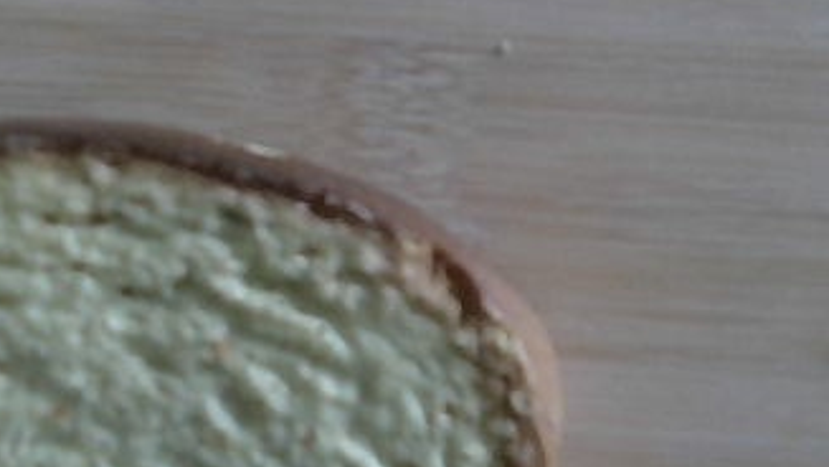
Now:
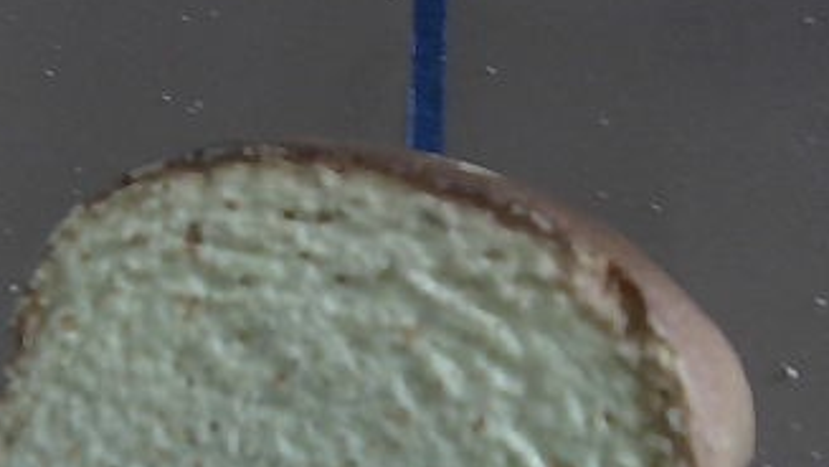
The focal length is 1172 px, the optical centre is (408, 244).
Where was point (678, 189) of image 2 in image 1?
out of view
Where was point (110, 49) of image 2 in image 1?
out of view
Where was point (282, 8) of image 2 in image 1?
out of view
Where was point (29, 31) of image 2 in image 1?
out of view
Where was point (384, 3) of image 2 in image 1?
out of view
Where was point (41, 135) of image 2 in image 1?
out of view
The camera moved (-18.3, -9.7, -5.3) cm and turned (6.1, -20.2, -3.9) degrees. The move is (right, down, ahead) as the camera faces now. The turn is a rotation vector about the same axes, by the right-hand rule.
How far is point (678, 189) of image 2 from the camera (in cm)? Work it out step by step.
In image 1: out of view, so can't triangulate
Depth ≈ 28.7 cm
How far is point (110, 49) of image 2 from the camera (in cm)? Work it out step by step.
In image 1: out of view, so can't triangulate
Depth ≈ 35.9 cm
